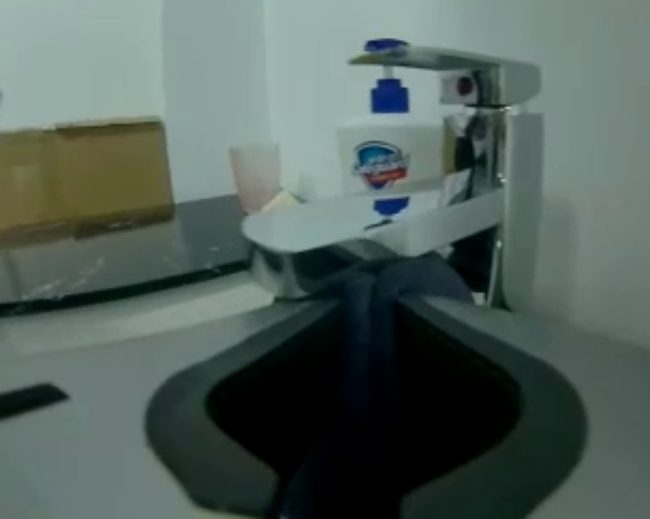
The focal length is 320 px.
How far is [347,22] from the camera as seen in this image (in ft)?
1.02

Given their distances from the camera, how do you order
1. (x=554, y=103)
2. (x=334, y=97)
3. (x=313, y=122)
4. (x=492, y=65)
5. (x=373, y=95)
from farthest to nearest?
(x=313, y=122) → (x=334, y=97) → (x=373, y=95) → (x=554, y=103) → (x=492, y=65)

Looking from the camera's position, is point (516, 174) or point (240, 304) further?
point (240, 304)

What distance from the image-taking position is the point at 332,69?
1.207 ft

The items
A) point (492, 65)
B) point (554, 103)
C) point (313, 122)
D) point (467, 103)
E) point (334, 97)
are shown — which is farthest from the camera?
point (313, 122)

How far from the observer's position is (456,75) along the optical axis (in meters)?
0.13

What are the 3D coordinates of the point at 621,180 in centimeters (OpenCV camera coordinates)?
(17.5, -3.3, 14.4)

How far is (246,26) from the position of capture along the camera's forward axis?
20.18 inches

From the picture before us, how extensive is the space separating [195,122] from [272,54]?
0.20 m

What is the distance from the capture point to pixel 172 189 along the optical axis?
1.948ft

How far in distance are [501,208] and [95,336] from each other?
0.32 m

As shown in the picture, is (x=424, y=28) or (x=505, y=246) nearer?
(x=505, y=246)

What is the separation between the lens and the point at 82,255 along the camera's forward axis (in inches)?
14.60

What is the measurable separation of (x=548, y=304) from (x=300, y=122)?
43.3 cm

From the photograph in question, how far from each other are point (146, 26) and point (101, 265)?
0.73 m

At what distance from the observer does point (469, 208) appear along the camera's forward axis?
0.13m

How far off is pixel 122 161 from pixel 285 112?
53.6 cm

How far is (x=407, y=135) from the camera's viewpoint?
19.7 cm

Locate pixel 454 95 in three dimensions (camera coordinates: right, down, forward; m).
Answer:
(0.064, -0.077, 0.134)

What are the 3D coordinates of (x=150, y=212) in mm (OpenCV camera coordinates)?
(-300, -65, 533)

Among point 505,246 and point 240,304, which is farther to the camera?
point 240,304

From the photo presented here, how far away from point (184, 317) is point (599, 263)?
324 millimetres

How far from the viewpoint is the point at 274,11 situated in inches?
18.61
